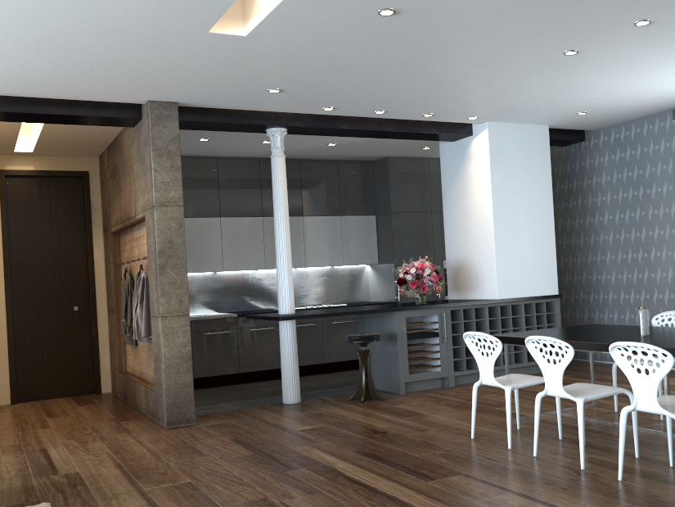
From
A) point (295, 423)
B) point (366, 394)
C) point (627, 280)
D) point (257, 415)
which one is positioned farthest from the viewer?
point (627, 280)

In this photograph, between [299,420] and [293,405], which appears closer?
[299,420]

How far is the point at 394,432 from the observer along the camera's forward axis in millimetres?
5890

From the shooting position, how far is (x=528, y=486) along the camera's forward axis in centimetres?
418

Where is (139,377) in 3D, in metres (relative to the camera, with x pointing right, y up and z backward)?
(-2.19, -1.38, -8.02)

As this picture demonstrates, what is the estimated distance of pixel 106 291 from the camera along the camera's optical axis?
9217 millimetres

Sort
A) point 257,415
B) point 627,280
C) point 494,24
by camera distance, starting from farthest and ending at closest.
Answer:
point 627,280, point 257,415, point 494,24

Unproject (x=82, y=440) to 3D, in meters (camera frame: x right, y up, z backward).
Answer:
(-2.23, -1.63, -6.32)

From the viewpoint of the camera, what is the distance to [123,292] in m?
8.31

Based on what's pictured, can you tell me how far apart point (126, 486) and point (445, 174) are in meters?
5.82

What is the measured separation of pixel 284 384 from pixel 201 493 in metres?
3.16

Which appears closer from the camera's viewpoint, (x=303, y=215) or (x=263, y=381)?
(x=263, y=381)

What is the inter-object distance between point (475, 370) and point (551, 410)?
6.11 feet

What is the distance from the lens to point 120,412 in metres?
7.67

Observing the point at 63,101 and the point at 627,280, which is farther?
the point at 627,280

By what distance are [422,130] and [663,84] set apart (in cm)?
255

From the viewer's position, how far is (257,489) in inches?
176

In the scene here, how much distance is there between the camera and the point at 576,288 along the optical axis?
9689mm

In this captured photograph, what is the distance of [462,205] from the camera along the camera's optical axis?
8.89 metres

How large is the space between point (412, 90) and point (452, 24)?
5.76 ft

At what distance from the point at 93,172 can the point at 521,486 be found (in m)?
6.97

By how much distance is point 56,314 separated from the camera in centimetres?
904

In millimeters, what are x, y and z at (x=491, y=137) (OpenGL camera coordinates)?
(1786, 1347, -8435)
